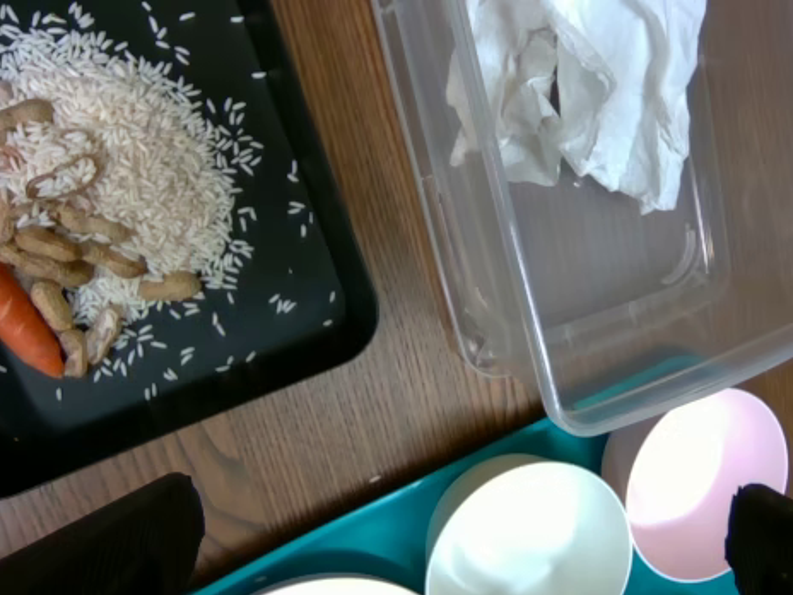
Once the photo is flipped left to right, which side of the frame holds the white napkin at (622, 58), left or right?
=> left
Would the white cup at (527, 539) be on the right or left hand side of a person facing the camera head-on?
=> left
